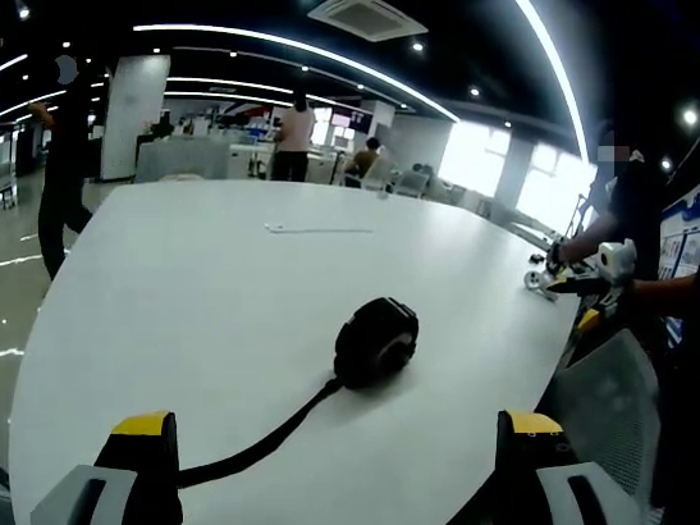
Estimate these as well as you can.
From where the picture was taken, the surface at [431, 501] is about 15 cm away.
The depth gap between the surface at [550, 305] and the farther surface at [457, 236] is 40 cm.
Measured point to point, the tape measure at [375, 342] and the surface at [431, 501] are 15 cm apart.
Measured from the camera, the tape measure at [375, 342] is 23 cm away.
